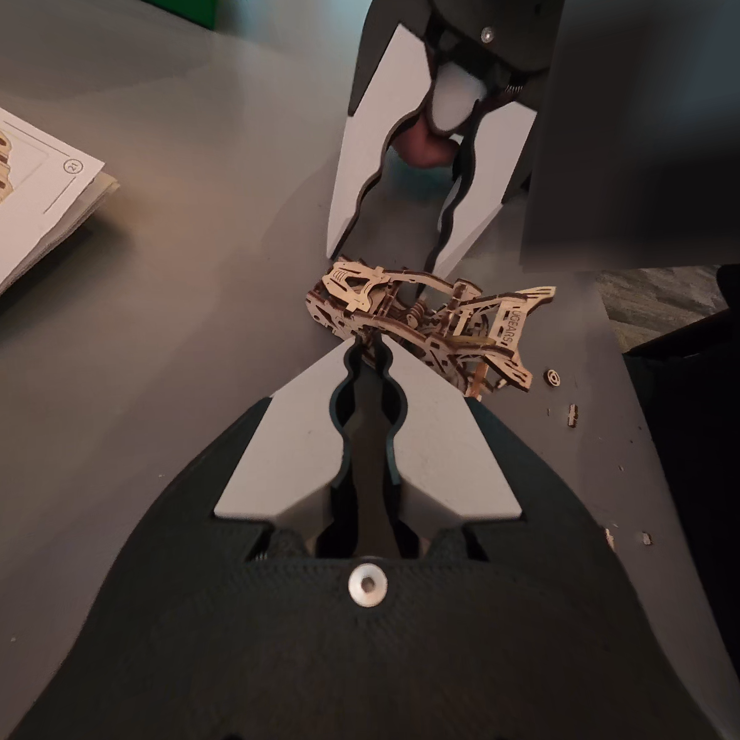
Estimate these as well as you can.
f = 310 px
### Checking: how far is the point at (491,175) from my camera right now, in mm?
155 mm.

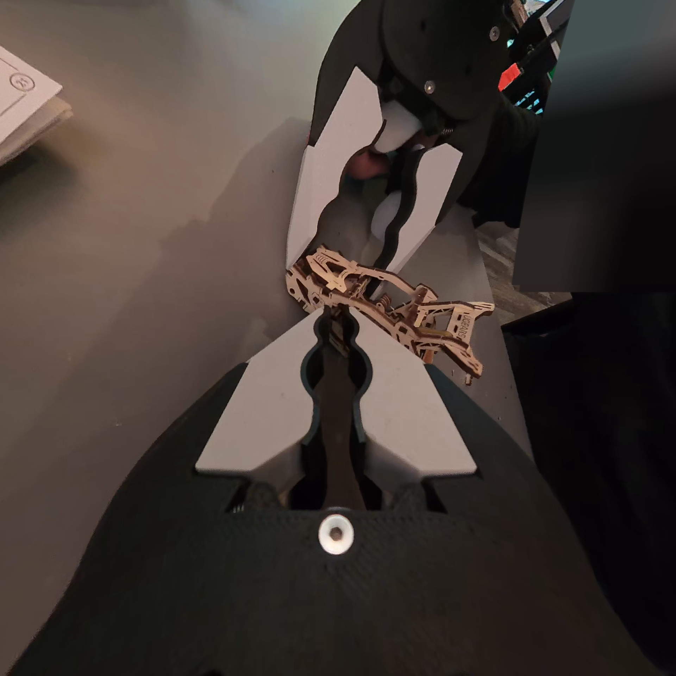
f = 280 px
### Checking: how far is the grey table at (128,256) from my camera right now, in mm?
124 mm.

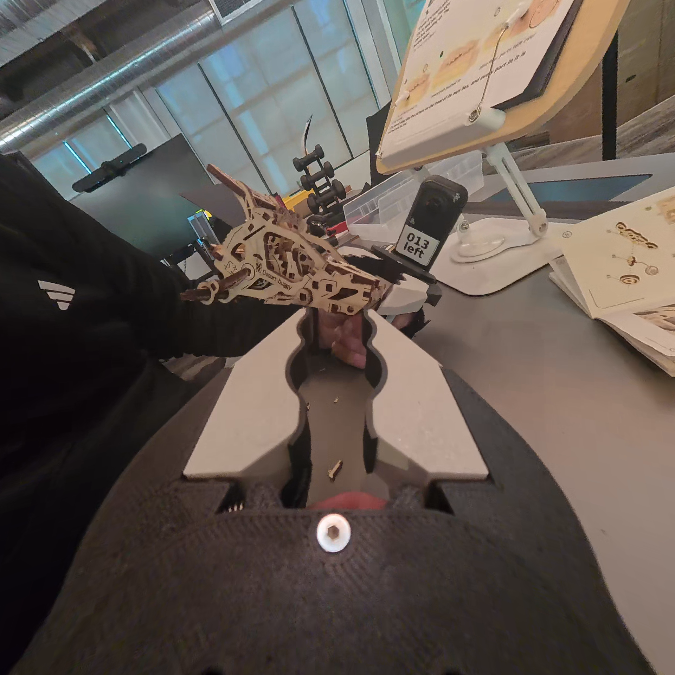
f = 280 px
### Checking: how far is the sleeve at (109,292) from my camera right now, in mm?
345 mm.

